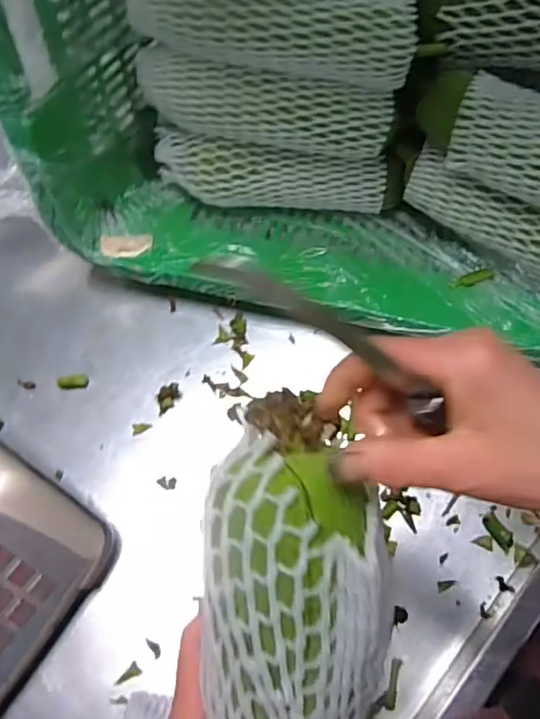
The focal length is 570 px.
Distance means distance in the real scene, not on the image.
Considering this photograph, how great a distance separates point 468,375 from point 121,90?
482 millimetres

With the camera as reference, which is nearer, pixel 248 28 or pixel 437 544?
pixel 248 28

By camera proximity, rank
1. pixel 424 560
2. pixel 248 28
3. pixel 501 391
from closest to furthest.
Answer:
pixel 501 391, pixel 248 28, pixel 424 560

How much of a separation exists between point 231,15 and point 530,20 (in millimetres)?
243

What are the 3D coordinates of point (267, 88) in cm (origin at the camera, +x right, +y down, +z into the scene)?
(-0.1, -23.9, 48.9)

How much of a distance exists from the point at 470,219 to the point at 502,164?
2.81 inches

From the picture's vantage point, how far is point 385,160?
1.807ft

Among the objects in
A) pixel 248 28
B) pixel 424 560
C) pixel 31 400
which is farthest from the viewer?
pixel 31 400

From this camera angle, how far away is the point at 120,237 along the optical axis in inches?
22.66

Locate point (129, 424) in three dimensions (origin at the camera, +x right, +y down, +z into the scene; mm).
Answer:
(-129, 59, 541)

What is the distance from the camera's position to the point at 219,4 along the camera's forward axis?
426mm

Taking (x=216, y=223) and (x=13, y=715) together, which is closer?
(x=13, y=715)

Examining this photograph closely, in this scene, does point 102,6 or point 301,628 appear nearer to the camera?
point 301,628

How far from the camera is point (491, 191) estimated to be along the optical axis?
0.502 meters

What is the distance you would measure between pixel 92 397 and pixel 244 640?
0.358m

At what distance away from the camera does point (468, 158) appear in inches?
18.63

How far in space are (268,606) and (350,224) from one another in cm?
44.3

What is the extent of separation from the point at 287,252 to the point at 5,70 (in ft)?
0.907

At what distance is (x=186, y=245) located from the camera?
0.571 m

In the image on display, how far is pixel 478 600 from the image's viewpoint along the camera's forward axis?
46.6 centimetres

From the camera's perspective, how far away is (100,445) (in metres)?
0.537

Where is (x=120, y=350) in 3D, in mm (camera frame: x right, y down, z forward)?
(-147, -11, 575)

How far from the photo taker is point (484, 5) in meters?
0.452
